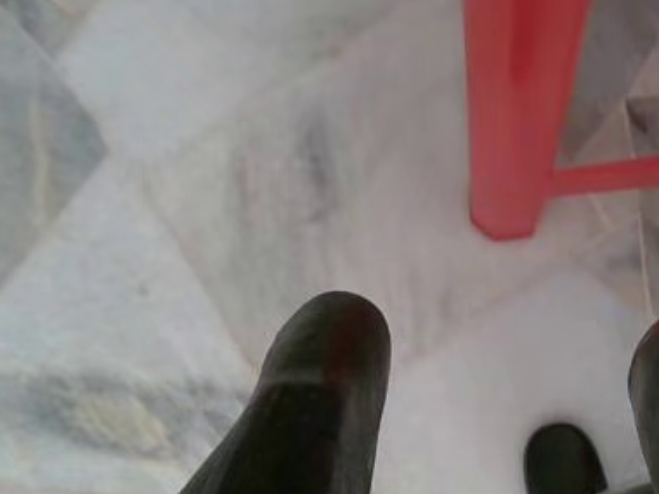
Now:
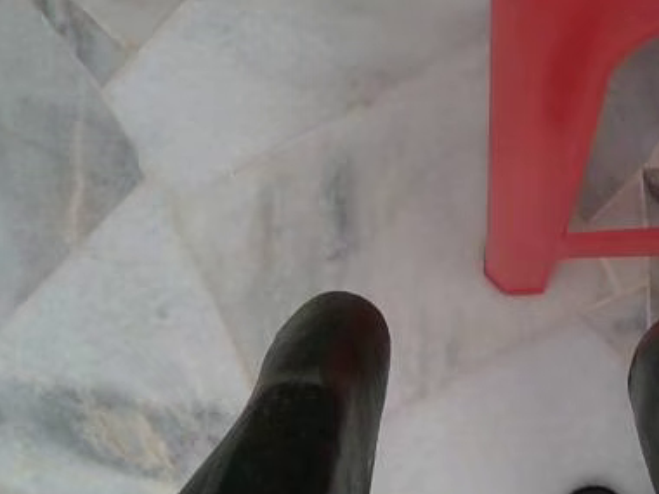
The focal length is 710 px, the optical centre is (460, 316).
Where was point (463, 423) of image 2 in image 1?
[463, 376]
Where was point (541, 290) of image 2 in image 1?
[531, 233]
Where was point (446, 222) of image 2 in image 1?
[427, 172]
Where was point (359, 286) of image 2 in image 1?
[344, 248]
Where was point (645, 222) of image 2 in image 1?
[633, 154]
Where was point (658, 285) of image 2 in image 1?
[649, 218]
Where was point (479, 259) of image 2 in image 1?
[465, 206]
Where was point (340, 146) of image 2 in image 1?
[310, 101]
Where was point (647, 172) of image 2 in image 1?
[631, 102]
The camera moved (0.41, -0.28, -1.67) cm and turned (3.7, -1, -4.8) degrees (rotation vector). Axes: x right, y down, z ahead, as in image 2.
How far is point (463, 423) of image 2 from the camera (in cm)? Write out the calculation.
Same point in image 1: (463, 376)
Lens distortion: small
Corrected for the turn = (463, 376) rotated by (-3.7, 1, 4.8) degrees = (468, 423)
Parallax in x = 468 - 463 = 5 px, too small to triangulate
Depth ≈ 67.1 cm
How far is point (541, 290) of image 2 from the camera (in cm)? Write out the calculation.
Same point in image 1: (531, 233)
Lens distortion: small
Corrected for the turn = (531, 233) rotated by (-3.7, 1, 4.8) degrees = (548, 286)
Parallax in x = 548 - 541 = 7 px, too small to triangulate
Depth ≈ 67.2 cm
